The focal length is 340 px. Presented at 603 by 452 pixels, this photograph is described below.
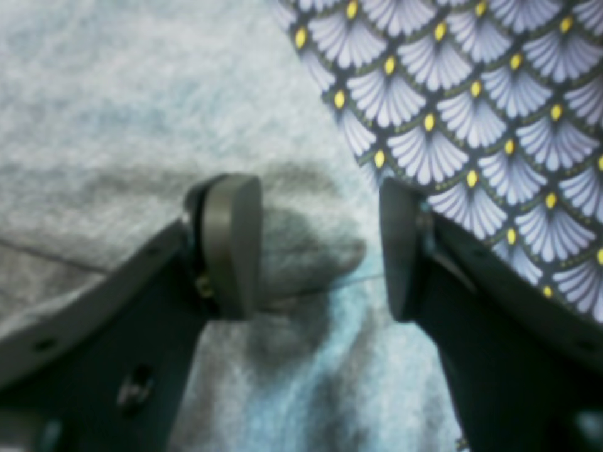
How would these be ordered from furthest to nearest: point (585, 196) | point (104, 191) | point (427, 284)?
point (585, 196) > point (104, 191) > point (427, 284)

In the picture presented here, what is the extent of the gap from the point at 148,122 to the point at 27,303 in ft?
0.225

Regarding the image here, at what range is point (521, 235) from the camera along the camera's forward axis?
0.456ft

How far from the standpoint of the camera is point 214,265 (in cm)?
8.3

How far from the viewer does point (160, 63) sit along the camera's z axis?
0.124 metres

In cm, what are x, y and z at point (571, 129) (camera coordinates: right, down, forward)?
(12.1, -4.3, 14.6)

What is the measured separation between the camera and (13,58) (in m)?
0.116

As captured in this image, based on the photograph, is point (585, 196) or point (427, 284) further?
point (585, 196)

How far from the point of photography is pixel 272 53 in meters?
0.133

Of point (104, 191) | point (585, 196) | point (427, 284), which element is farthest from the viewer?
point (585, 196)

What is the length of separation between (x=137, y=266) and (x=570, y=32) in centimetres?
20.4

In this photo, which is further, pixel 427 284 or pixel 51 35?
pixel 51 35

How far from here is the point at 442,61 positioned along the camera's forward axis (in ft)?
0.468

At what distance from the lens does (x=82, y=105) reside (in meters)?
0.119

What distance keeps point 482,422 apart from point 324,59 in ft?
0.424

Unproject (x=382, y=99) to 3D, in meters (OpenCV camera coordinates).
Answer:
(0.033, -0.051, 0.138)

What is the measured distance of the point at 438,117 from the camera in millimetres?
140

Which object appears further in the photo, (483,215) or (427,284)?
(483,215)

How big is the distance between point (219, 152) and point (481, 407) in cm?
10.8

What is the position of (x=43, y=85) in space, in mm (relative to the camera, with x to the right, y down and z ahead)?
(-85, -46, 117)

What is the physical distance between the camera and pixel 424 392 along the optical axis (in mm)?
131

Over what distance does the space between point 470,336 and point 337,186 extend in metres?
0.076
